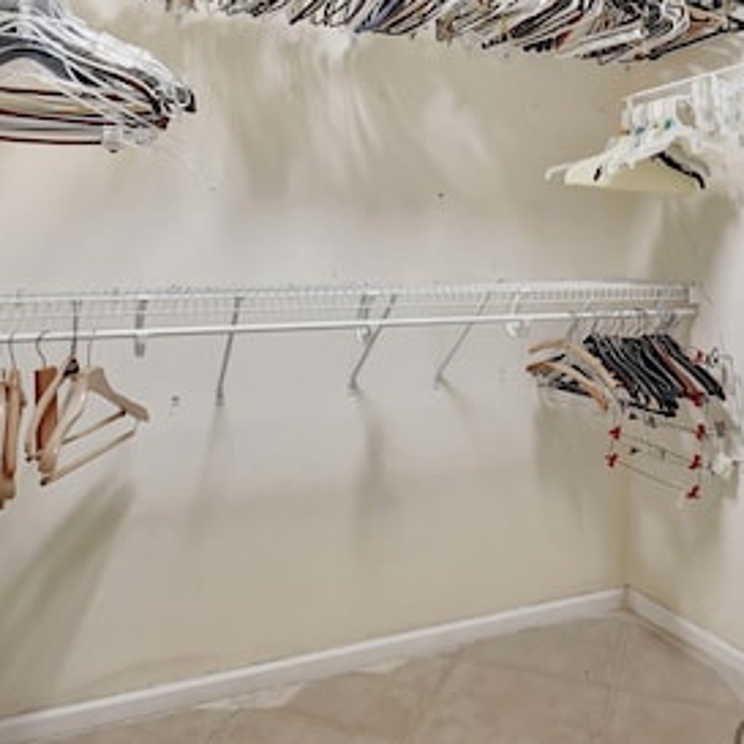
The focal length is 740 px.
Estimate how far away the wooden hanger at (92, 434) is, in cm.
178.6
